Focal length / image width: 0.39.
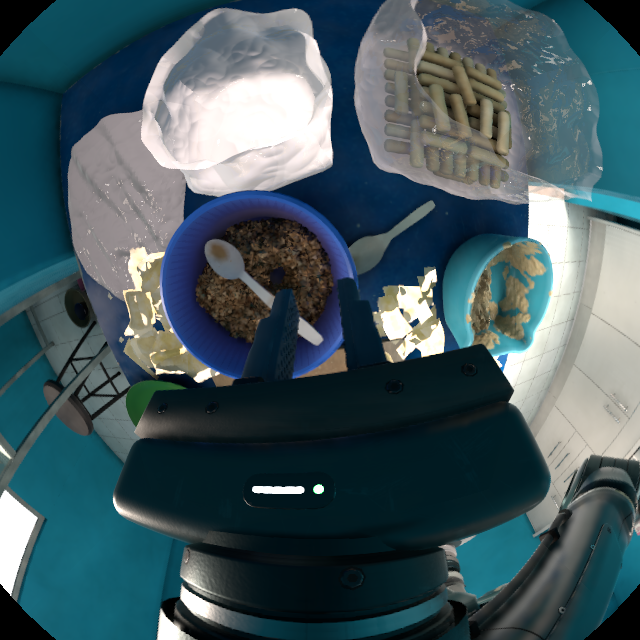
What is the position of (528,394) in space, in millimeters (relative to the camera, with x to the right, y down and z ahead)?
(1497, 535, 1298)

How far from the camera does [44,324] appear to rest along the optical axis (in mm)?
839

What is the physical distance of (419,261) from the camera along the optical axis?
9.67 inches

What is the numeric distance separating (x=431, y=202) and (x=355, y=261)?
10.1 cm

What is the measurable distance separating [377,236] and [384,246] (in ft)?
0.04

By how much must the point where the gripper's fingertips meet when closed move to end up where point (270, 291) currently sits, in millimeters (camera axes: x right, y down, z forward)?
(-46, -14, 82)

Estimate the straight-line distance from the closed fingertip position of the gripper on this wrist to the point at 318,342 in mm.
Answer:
65

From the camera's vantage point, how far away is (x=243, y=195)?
0.468ft

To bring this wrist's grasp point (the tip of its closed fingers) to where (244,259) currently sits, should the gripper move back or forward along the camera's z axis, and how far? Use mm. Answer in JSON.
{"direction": "forward", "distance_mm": 52}

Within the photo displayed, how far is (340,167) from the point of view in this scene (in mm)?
201

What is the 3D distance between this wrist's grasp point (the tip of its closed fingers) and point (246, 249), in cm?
9.0

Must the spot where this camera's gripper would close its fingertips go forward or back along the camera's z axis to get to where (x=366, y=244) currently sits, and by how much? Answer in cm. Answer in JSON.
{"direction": "forward", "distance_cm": 8.1}

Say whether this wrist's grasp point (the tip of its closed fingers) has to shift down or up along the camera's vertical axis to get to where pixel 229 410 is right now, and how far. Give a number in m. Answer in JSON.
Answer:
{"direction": "down", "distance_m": 0.038}

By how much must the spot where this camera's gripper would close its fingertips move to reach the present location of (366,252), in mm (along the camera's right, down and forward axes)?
(47, -53, 86)

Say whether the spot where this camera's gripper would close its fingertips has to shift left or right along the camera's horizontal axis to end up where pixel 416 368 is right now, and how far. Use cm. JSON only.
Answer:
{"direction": "right", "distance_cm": 2.7}

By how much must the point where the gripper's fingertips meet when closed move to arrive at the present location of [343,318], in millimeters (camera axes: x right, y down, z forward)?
(12, 13, -42)

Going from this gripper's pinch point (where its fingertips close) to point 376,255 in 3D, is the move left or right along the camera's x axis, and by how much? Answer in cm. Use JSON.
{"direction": "right", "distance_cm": 5.7}

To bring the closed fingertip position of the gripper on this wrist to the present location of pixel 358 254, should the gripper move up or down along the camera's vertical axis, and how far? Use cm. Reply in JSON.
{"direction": "up", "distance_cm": 5.1}

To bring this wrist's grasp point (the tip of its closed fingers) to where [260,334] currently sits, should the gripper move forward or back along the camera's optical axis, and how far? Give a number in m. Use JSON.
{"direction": "back", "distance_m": 0.039}
